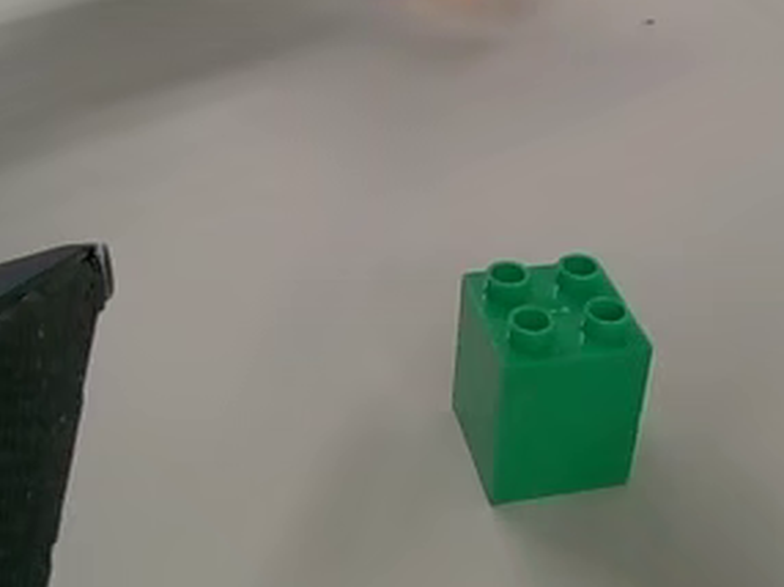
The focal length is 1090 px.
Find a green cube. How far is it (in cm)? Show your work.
Position in the image: (549, 341)
Endpoints: (543, 266), (562, 493)
Span in pixels = √((562 - 543)² + (493 - 266)²) = 228 px
Physical span ≈ 4.8 cm
Depth = focal length · physical span / span in pixels = 1090 · 4.8 / 228 = 22.9 cm
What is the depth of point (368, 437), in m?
0.241
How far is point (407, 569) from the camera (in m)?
0.211
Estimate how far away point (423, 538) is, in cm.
21.7
